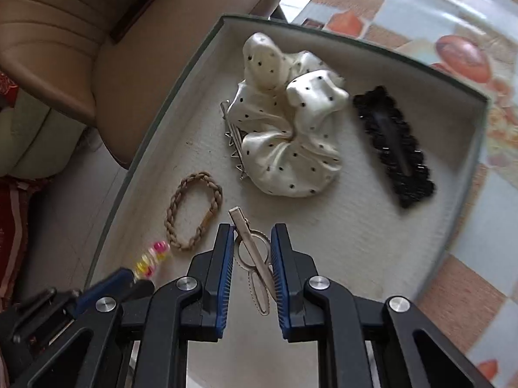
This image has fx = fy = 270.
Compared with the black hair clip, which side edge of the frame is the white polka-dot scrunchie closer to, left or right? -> Left
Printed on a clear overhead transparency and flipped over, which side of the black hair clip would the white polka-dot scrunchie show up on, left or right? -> Right
